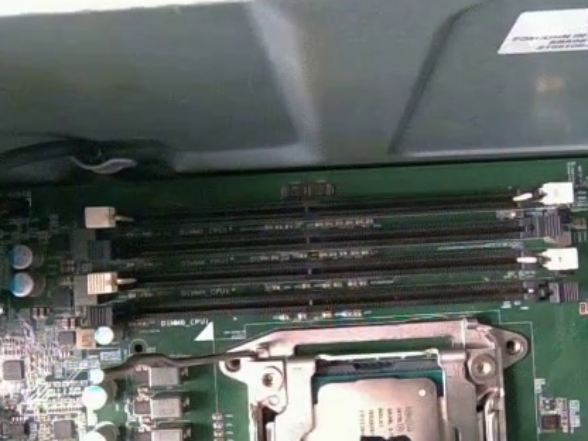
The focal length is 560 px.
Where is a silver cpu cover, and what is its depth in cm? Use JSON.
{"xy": [437, 395], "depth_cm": 18.1}
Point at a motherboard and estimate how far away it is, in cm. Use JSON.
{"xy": [132, 359], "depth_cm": 18.7}
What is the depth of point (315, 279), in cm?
18.7
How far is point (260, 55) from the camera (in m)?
0.098
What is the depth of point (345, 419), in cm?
17.9
